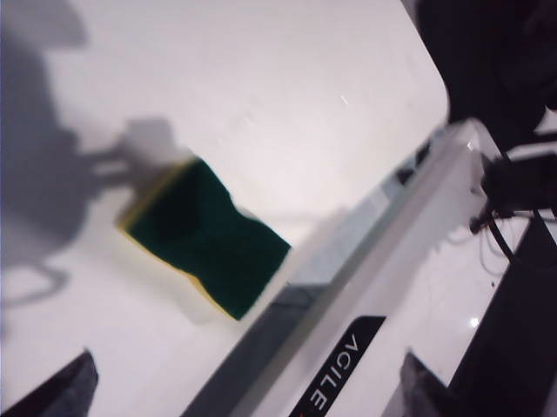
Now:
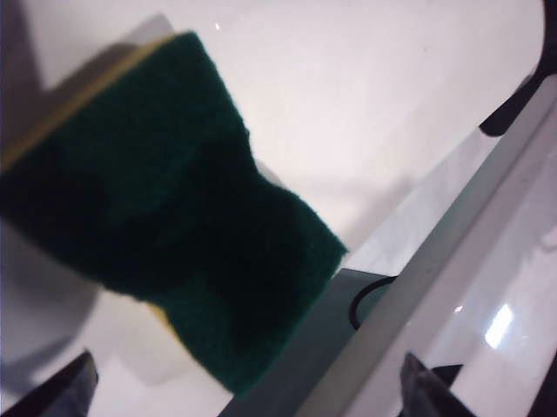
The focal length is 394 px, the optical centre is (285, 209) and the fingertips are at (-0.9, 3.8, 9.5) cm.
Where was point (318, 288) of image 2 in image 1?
[276, 267]
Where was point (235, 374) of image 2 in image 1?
[235, 307]
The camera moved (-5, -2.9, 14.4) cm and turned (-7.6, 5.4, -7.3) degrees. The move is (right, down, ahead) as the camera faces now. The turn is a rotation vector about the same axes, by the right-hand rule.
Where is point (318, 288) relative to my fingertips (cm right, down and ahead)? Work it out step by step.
In image 1: (276, 267)
Lens distortion: small
Without the rotation = (276, 267) rotated by (7.6, -5.4, 7.3) degrees = (235, 211)
Disparity in x = 235 − 318 = -83 px
Pixels from centre = 235 − 285 = -50 px
Depth = (focal length × move right − pixels from centre × move ahead) ÷ disparity = (394 × (-5) − (-50) × 14.4) ÷ (-83) = (-1970 − (-720)) ÷ (-83) = -1250 ÷ (-83) = 15.1 cm
Right of the camera = (x − centre x) × depth ÷ focal length = (318 − 285) × 15.1 ÷ 394 = 1.3 cm
Down from the camera = (y − centre y) × depth ÷ focal length = (288 − 209) × 15.1 ÷ 394 = 3.0 cm
Offset = (right, down, depth) − fingertips = (1.3, 3.0, 15.1) − (-0.9, 3.8, 9.5) = (2.2, -0.8, 5.6) cm
Between the fingers? no
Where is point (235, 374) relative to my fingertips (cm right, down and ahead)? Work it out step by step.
In image 1: (235, 307)
Lens distortion: small
Without the rotation = (235, 307) rotated by (7.6, -5.4, 7.3) degrees = (190, 245)
Disparity in y = 245 − 374 = -129 px
Pixels from centre = 245 − 209 = 36 px
Depth = (focal length × move down − pixels from centre × move ahead) ÷ disparity = (394 × (-2.9) − 36 × 14.4) ÷ (-129) = (-1142.6 − 518.4) ÷ (-129) = -1661 ÷ (-129) = 12.9 cm
Right of the camera = (x − centre x) × depth ÷ focal length = (235 − 285) × 12.9 ÷ 394 = -1.6 cm
Down from the camera = (y − centre y) × depth ÷ focal length = (374 − 209) × 12.9 ÷ 394 = 5.4 cm
Offset = (right, down, depth) − fingertips = (-1.6, 5.4, 12.9) − (-0.9, 3.8, 9.5) = (-0.7, 1.6, 3.4) cm
Between the fingers? no
